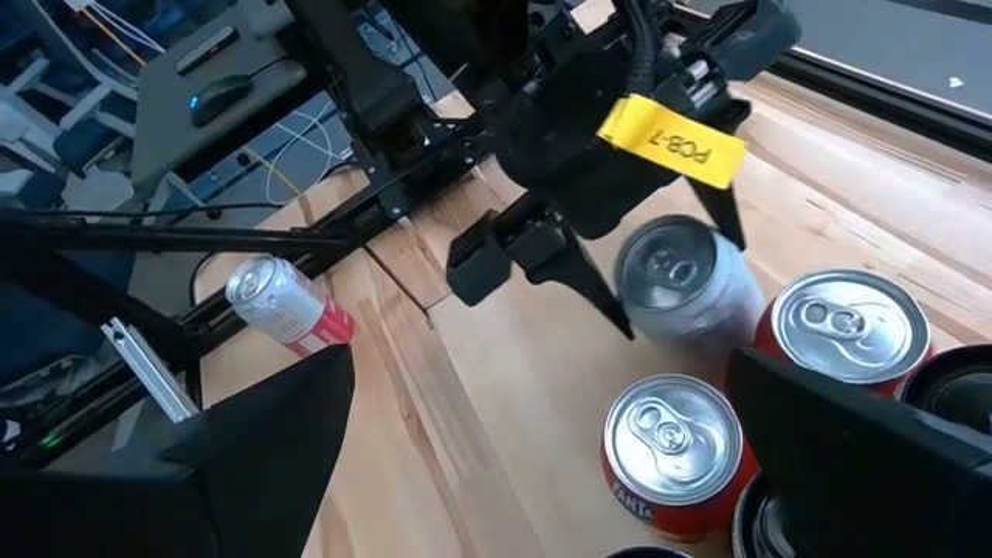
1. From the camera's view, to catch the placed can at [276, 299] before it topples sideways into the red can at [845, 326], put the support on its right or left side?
Right
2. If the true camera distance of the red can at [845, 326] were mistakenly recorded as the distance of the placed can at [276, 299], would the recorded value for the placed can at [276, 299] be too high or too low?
Too low
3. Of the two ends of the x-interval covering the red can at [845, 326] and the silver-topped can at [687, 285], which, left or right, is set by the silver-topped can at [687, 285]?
Left
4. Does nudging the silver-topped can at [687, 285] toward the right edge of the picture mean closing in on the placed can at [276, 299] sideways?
No
